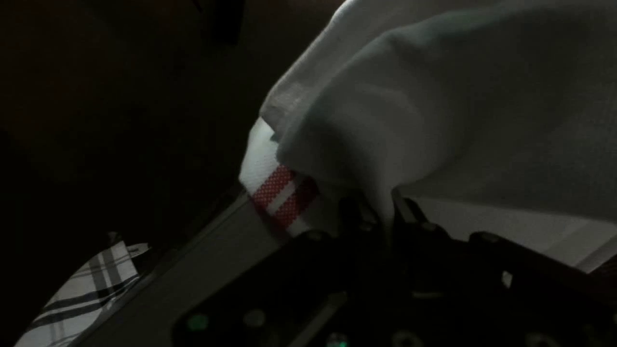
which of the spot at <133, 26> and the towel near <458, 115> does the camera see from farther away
the spot at <133, 26>
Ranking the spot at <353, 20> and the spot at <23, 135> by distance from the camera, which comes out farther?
the spot at <23, 135>
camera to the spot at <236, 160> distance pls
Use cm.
105.1 cm
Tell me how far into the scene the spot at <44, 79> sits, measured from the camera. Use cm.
91.8 cm
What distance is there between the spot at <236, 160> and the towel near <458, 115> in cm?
94.6 cm
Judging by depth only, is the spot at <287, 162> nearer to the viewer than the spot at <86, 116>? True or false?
true
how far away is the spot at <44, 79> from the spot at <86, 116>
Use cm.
13.3 cm
